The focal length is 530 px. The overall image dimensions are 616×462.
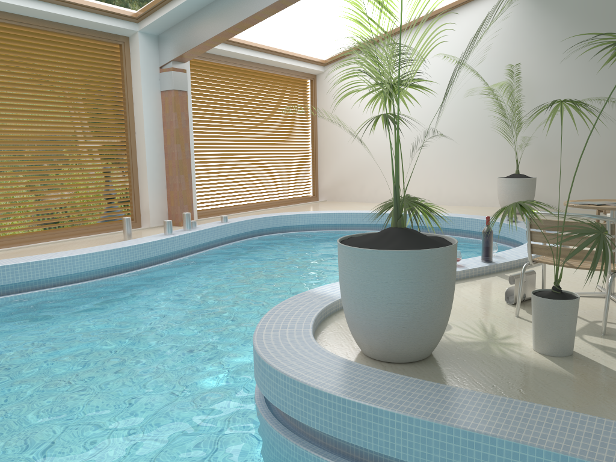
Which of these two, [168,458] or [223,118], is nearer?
[168,458]

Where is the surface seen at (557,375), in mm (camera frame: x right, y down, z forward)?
(1257, 727, 2690)

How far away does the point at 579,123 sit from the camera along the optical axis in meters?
9.74

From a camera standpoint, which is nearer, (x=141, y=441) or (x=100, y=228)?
(x=141, y=441)

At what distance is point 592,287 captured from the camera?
14.4 feet

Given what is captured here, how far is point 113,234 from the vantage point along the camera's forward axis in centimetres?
799

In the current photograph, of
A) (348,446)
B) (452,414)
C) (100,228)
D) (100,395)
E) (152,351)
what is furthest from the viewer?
(100,228)

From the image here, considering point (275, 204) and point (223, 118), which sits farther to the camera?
point (275, 204)

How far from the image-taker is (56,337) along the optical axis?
4196 mm

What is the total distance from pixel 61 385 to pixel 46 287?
287 cm

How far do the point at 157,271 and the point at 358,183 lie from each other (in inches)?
267

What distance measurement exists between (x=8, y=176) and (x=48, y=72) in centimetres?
927

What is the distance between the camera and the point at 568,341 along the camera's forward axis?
291cm

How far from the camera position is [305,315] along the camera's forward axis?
3.51m

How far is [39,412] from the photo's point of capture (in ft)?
9.68

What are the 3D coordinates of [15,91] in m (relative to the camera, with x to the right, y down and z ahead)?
(-3.96, -1.89, 7.24)

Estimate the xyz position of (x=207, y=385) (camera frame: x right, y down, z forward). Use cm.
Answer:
(-62, 94, 326)

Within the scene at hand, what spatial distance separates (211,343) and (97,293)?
7.10ft

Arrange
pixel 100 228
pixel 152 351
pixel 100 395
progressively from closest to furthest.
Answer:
pixel 100 395
pixel 152 351
pixel 100 228

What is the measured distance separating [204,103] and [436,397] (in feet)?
28.9

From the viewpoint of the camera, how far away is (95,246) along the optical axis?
6430 mm

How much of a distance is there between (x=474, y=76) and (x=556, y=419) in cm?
969

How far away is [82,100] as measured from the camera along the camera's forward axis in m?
8.02
